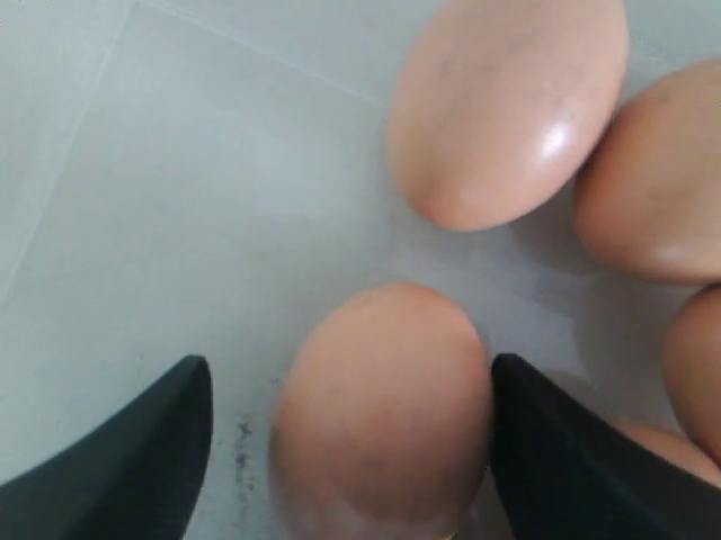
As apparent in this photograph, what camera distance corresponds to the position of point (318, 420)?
0.334 ft

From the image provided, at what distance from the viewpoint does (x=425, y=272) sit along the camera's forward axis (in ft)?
0.468

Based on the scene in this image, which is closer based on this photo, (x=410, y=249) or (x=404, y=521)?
(x=404, y=521)

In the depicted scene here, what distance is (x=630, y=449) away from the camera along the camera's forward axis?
3.18 inches

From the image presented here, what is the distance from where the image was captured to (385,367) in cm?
10.2

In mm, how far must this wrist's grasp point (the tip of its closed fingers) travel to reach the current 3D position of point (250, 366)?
34

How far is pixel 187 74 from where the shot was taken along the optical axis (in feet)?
0.477

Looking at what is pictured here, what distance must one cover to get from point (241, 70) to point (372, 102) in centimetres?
3.5

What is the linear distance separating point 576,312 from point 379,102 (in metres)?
0.074

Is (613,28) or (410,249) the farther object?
(410,249)

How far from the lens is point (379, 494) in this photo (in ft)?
0.313

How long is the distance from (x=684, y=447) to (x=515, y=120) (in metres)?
0.068

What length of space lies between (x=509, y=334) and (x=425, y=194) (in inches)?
2.10

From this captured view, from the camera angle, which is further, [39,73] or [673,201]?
[39,73]

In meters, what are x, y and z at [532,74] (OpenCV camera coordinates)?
(0.030, -0.030, 0.098)

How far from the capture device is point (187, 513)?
0.101 m

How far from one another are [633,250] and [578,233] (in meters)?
0.014

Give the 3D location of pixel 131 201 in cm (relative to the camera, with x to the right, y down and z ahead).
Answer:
(-5.8, -1.1, 14.4)

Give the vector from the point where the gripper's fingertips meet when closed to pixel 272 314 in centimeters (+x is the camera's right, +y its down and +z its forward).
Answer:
(-2.2, -1.4, 2.2)

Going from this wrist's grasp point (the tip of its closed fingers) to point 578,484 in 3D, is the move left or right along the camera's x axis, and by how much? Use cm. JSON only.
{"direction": "right", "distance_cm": 3.1}

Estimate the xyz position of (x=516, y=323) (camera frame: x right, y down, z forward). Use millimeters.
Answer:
(40, 20, 142)

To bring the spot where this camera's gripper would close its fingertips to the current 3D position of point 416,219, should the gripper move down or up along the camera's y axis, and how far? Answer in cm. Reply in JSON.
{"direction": "up", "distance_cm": 3.9}

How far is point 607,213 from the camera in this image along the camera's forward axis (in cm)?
11.1

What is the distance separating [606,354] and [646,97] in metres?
0.065

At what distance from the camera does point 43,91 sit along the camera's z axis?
0.476 feet
